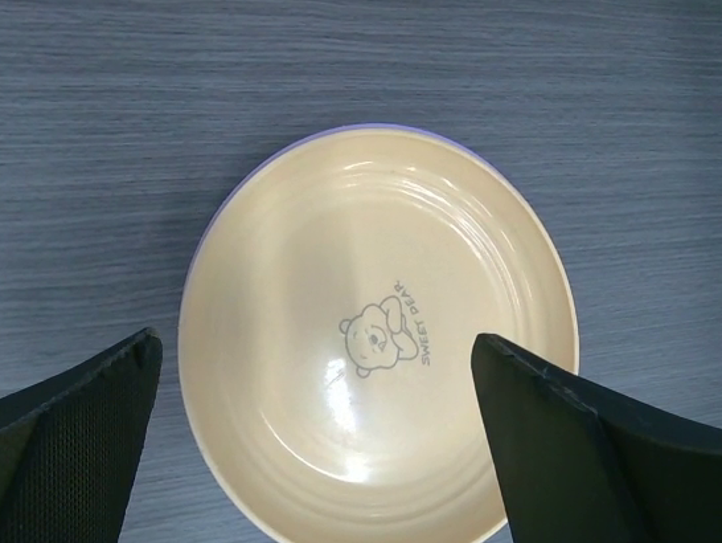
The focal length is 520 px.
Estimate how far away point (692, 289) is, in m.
0.332
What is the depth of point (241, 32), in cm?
26.6
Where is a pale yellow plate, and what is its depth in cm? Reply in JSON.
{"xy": [351, 272], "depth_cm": 25.5}
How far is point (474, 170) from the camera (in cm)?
25.7
